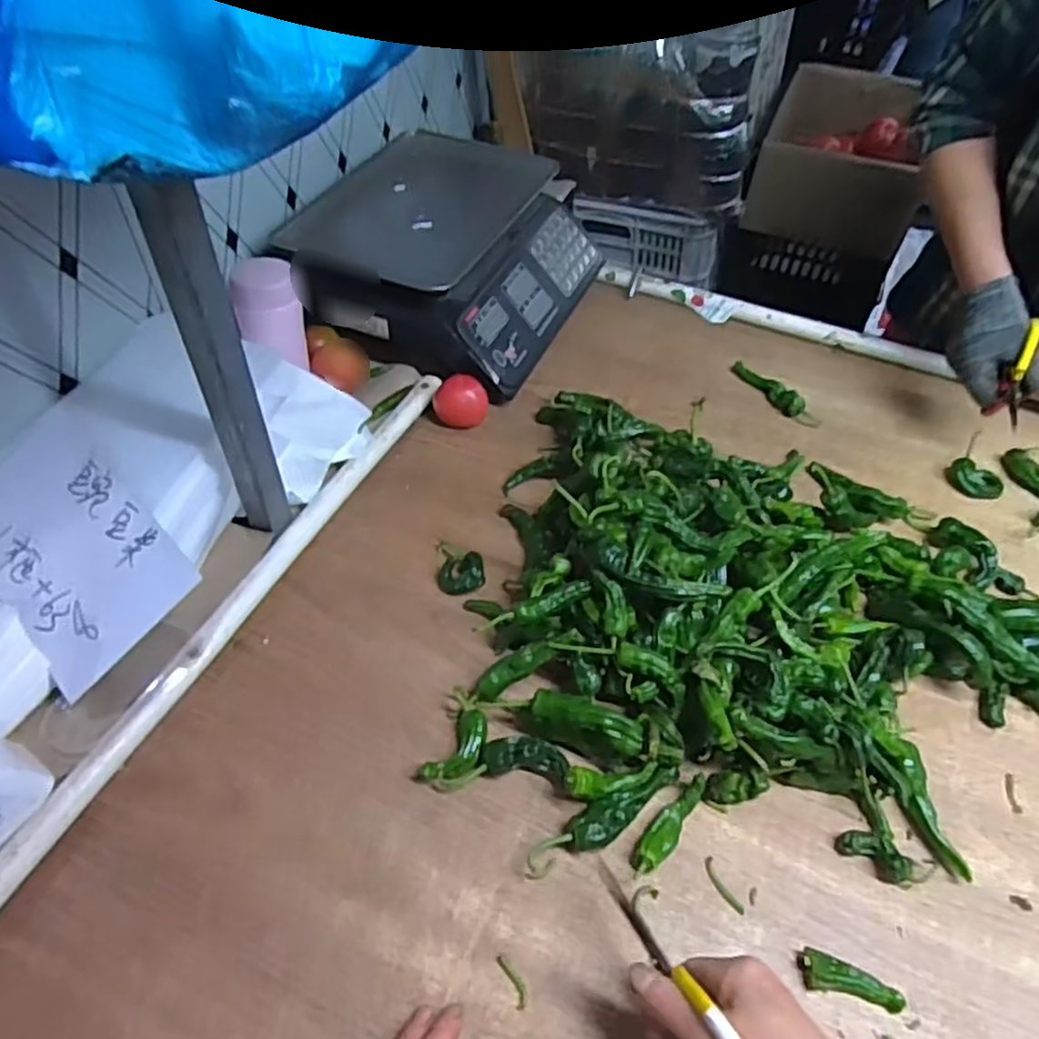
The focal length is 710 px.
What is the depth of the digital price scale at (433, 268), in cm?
91.1
